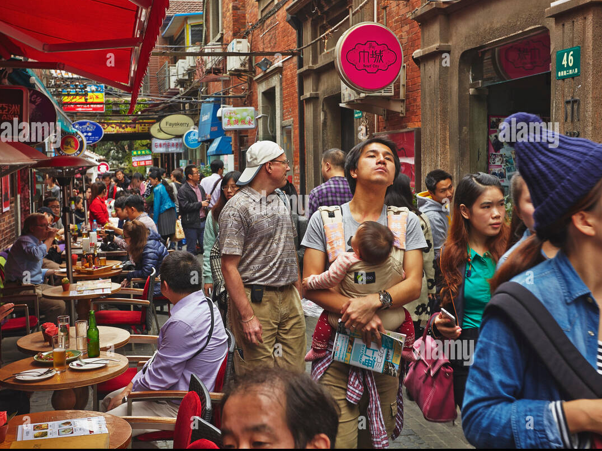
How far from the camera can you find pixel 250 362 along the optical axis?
4.18 metres

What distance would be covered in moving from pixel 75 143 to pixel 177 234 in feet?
9.49

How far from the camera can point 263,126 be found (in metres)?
20.1

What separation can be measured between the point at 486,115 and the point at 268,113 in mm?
12066

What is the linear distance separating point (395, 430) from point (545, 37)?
579cm

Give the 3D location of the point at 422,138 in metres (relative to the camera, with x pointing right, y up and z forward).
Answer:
(1.89, 1.36, 9.82)

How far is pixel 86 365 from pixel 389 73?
6.97 metres

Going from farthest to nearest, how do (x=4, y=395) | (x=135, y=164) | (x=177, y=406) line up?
(x=135, y=164) > (x=4, y=395) > (x=177, y=406)

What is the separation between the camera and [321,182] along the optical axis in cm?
1497

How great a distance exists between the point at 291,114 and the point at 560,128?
11162 millimetres

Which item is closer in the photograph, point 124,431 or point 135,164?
point 124,431

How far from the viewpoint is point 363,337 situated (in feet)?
11.1

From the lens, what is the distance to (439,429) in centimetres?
499

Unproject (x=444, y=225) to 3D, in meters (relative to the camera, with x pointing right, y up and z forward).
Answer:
(1.39, 0.00, 6.07)

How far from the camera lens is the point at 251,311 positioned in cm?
409

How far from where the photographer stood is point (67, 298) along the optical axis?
23.3 feet

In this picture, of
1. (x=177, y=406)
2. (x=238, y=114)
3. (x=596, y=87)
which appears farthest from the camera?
(x=238, y=114)

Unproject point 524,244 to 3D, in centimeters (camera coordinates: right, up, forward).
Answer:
(67, -6, 191)

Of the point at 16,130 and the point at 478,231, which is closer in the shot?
the point at 478,231

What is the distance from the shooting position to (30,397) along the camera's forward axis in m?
5.70

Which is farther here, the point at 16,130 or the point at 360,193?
the point at 16,130

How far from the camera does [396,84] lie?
33.5ft
